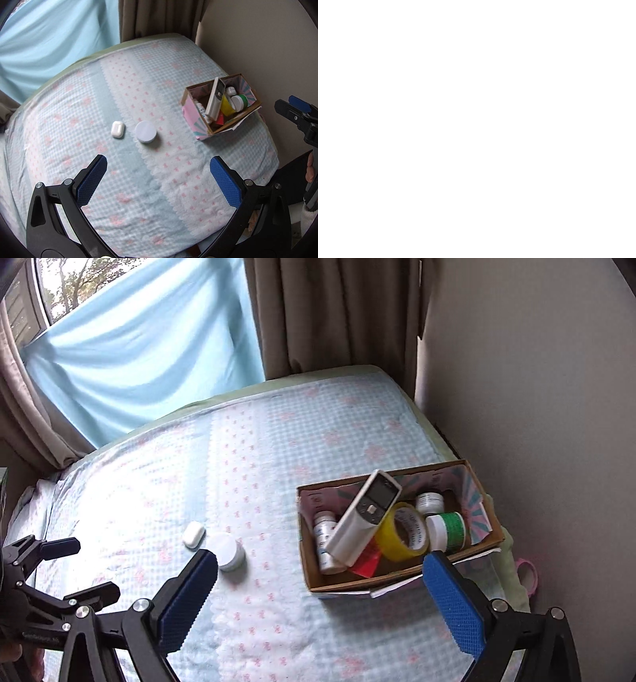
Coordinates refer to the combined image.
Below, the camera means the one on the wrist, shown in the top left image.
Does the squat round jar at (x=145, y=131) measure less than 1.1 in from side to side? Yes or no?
No
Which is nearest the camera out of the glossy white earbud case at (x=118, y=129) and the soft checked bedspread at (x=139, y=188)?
The soft checked bedspread
